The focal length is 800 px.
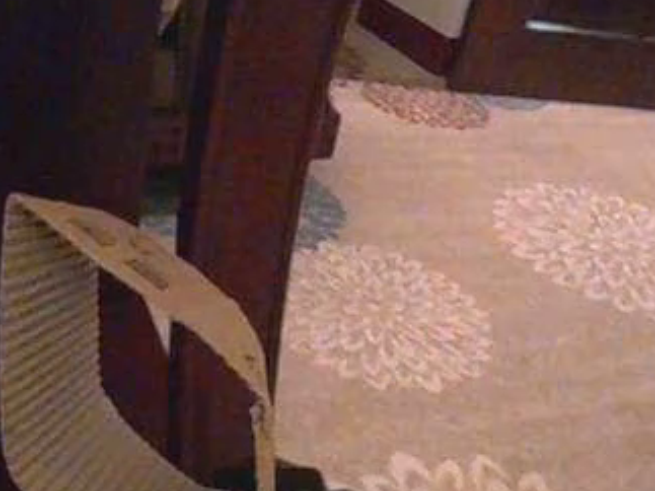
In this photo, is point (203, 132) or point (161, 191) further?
point (161, 191)

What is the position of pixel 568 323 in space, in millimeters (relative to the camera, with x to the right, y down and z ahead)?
(343, 114, 1189)

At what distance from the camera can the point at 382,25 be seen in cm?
226.9

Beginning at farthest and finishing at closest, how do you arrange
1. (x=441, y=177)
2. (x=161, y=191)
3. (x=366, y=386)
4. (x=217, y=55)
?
1. (x=441, y=177)
2. (x=161, y=191)
3. (x=366, y=386)
4. (x=217, y=55)

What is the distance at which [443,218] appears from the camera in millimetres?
1391

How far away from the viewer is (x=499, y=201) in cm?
149.5

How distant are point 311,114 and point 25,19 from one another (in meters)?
0.363

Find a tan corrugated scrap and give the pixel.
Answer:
[92, 374]

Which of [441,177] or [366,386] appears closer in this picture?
[366,386]

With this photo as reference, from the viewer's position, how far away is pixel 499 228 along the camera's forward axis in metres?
1.404

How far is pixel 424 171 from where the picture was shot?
1.545m

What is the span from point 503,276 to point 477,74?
2.835 feet

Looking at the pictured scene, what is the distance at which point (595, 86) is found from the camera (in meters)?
2.078

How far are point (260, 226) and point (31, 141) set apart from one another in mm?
365

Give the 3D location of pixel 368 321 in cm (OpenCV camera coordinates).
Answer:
(5.2, 10.3, 107.8)

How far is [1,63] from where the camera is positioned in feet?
2.215

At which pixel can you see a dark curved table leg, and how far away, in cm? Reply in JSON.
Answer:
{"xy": [264, 110], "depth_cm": 42.5}

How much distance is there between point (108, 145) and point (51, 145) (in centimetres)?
5.9

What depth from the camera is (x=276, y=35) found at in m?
0.401
